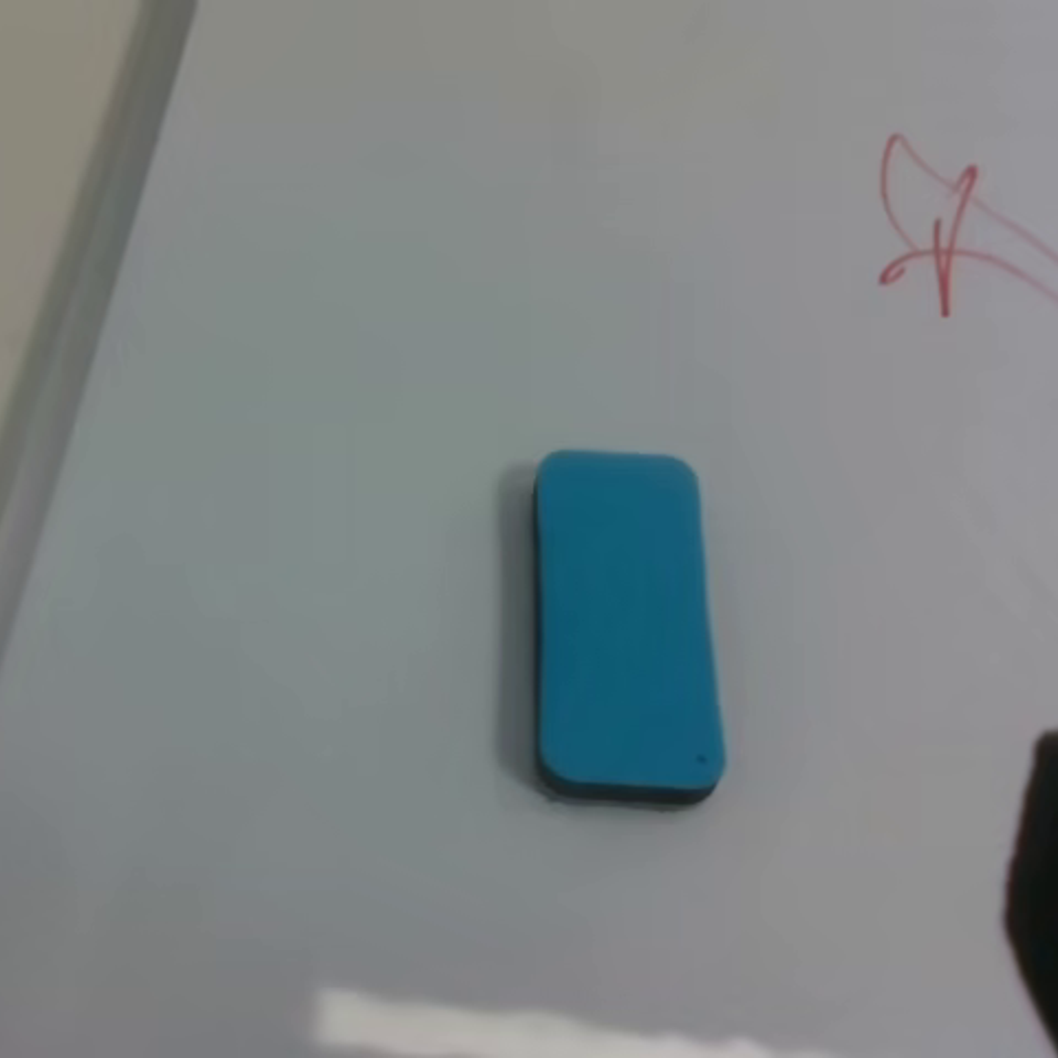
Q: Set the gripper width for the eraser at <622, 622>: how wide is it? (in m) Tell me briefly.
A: 0.048 m
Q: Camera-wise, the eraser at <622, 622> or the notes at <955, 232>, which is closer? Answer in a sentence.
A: I'd say the eraser.
